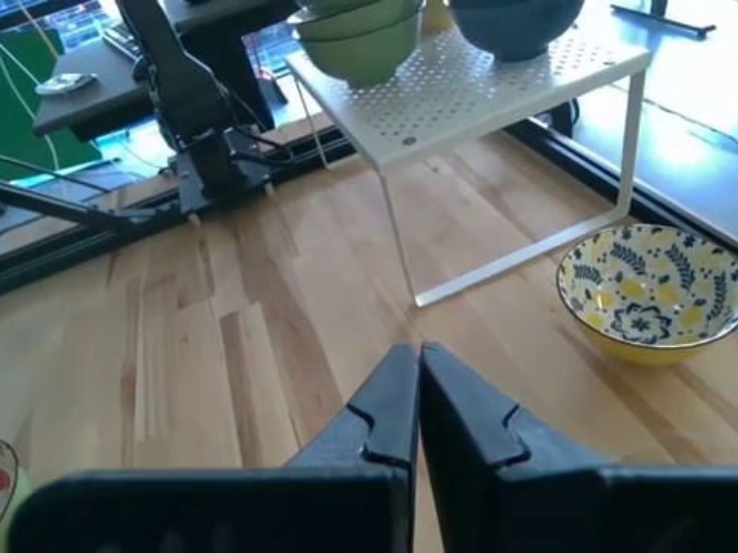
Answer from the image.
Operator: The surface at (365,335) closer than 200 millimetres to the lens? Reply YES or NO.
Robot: NO.
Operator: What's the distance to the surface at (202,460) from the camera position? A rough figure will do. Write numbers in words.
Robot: Three hundred eighty-nine millimetres.
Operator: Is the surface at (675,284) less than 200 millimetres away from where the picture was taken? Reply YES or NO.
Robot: NO.
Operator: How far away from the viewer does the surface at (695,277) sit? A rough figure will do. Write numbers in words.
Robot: Three hundred sixty-two millimetres.
